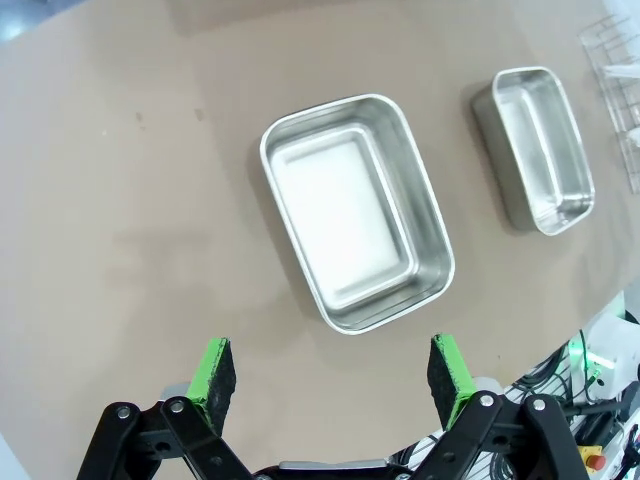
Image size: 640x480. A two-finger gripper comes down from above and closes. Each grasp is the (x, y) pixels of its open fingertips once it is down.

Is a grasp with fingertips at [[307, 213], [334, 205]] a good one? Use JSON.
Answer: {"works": false, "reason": "misses"}

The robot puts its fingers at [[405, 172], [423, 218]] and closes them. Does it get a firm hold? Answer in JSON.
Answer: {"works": false, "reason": "too_narrow"}

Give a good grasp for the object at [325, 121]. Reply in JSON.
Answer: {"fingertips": [[391, 197], [432, 178]]}

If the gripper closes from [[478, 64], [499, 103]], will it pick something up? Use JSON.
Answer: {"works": true}

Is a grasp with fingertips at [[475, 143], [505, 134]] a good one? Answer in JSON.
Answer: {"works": true}

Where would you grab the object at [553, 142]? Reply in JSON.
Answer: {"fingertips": [[553, 199], [565, 238]]}

